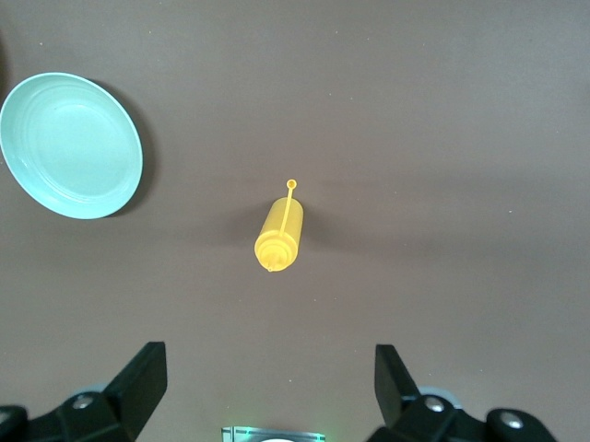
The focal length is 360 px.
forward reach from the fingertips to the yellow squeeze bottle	21.5 cm
